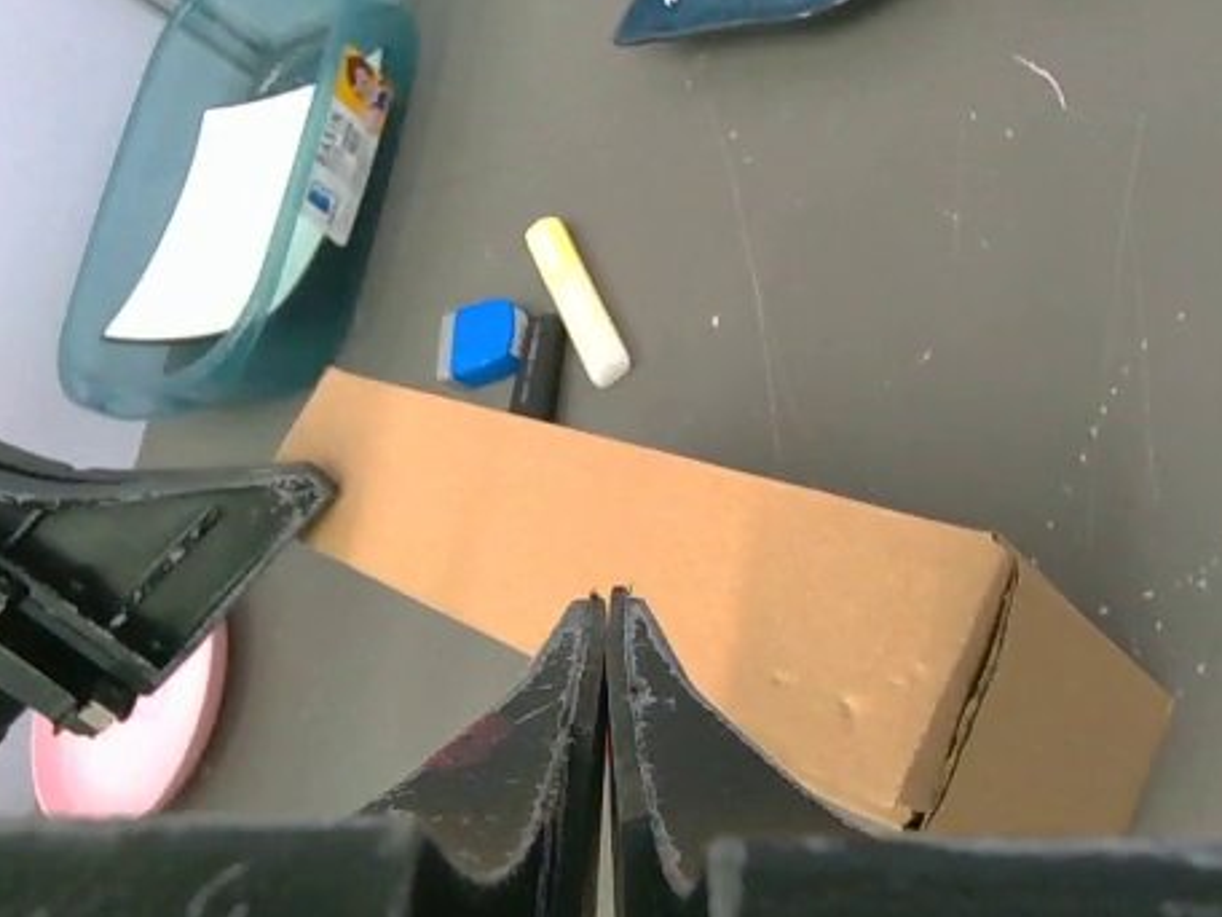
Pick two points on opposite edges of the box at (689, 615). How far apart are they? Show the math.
Actual size ≈ 28.4 cm
Edges: (319, 523), (1161, 734)
Size in the image = √((1161 - 319)² + (734 - 523)²) = 868 px
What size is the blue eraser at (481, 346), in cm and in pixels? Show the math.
Actual size ≈ 4.9 cm
Edges: (478, 385), (486, 300)
Size in the image = √((486 - 478)² + (385 - 300)²) = 85 px
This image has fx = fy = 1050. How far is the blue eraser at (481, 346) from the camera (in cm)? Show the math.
Depth = focal length · actual size / size in the image = 1050 · 4.9 / 85 = 60.5 cm
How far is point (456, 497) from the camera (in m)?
0.313
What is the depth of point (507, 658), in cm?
53.0
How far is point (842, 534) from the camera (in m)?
0.235
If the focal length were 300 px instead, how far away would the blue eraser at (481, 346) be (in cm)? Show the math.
Depth = focal length · actual size / size in the image = 300 · 4.9 / 85 = 17.3 cm
